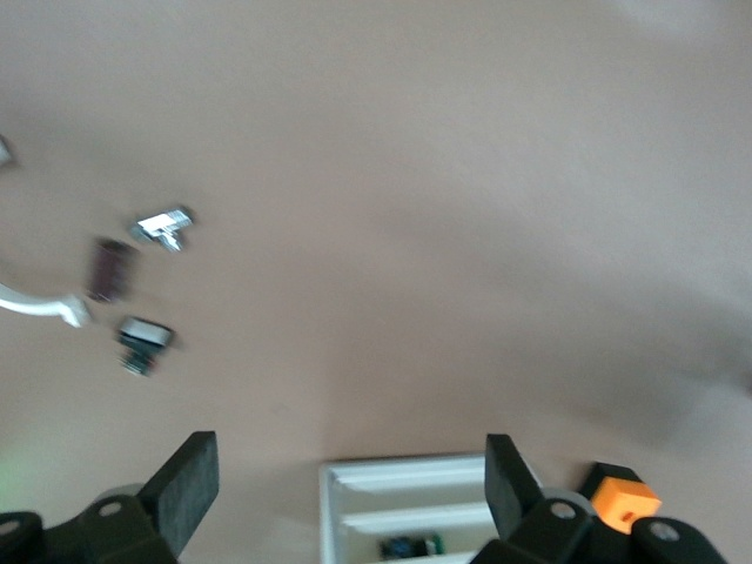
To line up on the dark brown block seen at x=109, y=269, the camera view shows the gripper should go up.
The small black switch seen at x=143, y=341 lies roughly 41.2 centimetres from the fingertips.
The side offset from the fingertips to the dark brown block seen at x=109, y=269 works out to 26.8 centimetres left.
